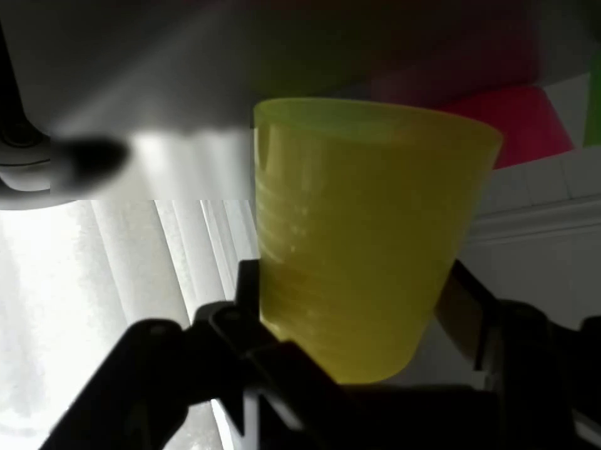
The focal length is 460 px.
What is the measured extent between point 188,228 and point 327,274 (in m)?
0.712

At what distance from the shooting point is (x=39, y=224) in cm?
61.0

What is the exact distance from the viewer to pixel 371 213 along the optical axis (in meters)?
0.116

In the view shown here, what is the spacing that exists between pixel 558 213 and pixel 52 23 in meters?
1.133

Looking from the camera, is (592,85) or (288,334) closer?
(288,334)

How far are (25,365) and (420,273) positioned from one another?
605mm

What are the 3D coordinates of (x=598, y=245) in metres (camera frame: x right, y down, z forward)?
(0.629, 0.043, 1.026)

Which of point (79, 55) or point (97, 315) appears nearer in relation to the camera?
point (79, 55)

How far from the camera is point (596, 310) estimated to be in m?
1.063

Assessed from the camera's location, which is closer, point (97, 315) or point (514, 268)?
point (97, 315)

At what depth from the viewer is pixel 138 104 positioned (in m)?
0.130

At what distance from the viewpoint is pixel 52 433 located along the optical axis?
0.257 feet

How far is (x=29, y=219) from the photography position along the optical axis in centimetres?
60.2

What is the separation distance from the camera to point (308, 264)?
0.421 ft

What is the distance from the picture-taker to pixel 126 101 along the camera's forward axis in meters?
0.126

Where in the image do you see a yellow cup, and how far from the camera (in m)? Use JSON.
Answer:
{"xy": [362, 219], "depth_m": 0.117}

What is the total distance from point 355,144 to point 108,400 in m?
0.075

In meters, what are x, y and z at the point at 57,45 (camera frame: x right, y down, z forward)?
(-0.057, -0.042, 0.104)
